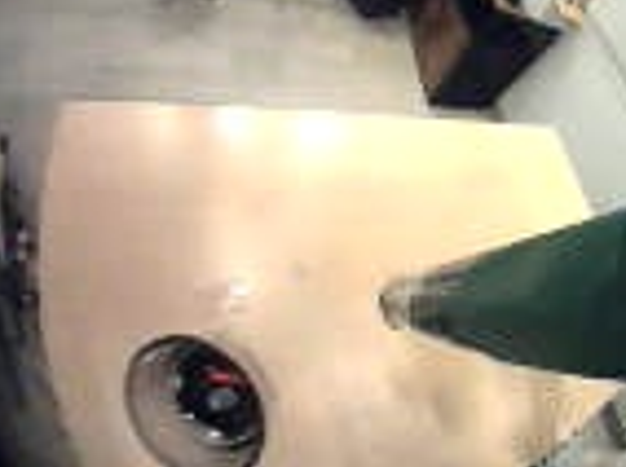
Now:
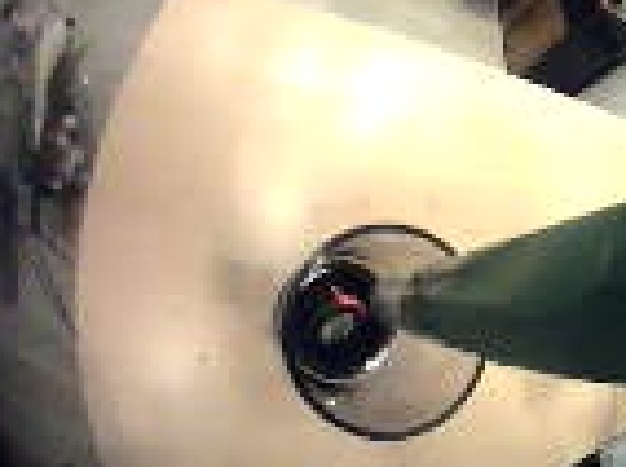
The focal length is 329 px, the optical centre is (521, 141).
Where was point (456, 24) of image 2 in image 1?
[364, 52]
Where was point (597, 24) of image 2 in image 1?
[501, 24]
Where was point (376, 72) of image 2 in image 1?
[230, 154]
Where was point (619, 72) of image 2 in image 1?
[532, 70]
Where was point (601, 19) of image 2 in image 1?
[503, 19]
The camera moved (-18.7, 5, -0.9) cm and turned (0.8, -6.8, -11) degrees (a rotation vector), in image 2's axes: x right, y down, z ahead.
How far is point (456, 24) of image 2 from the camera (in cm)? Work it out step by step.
In image 1: (364, 52)
Lens distortion: too large to triangulate
Depth by eye ≈ 177.7 cm
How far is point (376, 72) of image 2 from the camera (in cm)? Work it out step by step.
In image 1: (230, 154)
Lens distortion: too large to triangulate
Depth by eye ≈ 48.6 cm
